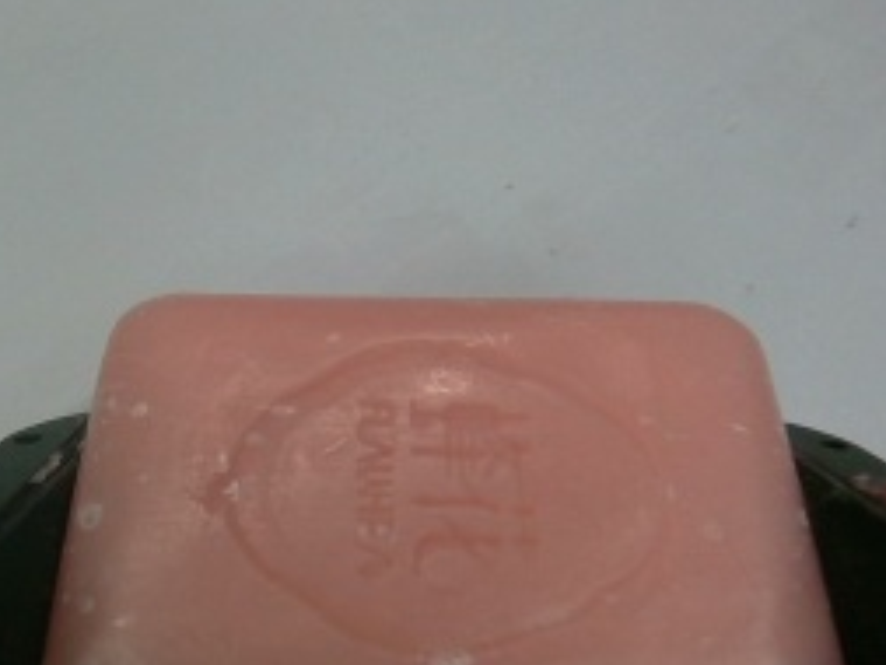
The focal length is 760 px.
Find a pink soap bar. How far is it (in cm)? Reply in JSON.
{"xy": [439, 565], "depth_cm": 7.0}
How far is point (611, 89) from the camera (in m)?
0.143
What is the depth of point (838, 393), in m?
0.112
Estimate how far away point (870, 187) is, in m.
0.131
